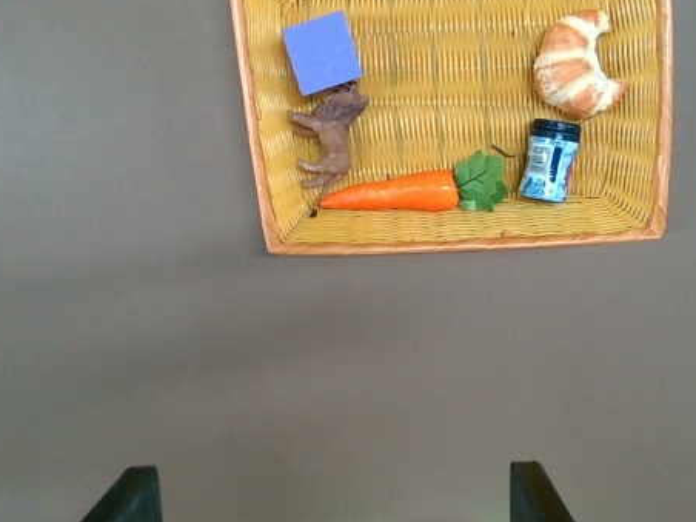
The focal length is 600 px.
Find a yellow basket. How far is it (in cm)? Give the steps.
Pixel: (450, 11)
Edges: (246, 102), (672, 79)
Size in pixels = sqrt((672 - 246)^2 + (102 - 79)^2) = 427 px
Real size ≈ 39.3 cm
Depth = focal length * real size / size in pixels = 600 * 39.3 / 427 = 55.2 cm
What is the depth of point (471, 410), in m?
0.68
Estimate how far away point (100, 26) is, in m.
0.60
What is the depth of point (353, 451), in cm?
69.8
